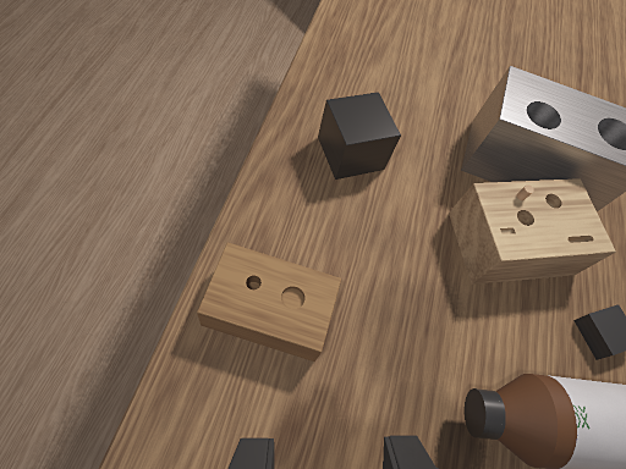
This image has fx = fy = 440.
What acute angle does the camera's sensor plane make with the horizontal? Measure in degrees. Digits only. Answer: 28
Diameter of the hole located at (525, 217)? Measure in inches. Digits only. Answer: 0.6
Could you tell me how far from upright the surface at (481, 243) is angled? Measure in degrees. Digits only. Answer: 0
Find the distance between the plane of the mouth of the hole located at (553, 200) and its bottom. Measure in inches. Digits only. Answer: 0.4
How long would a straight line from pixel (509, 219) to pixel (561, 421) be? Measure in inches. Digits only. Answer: 5.7
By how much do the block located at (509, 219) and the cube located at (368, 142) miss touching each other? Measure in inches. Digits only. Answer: 2.7
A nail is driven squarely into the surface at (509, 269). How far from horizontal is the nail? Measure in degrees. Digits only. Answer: 0
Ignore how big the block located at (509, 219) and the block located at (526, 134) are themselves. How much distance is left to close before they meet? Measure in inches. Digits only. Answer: 0.2
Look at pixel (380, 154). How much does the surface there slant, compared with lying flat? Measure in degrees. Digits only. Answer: 90
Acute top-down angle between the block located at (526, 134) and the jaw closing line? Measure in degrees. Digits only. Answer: 21
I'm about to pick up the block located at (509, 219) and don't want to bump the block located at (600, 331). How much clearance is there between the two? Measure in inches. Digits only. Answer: 1.4
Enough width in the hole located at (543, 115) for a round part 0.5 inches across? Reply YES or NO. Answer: YES
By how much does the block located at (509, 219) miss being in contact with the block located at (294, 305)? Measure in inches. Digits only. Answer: 4.6
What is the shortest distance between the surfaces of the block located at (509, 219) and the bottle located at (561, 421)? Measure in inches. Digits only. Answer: 3.0
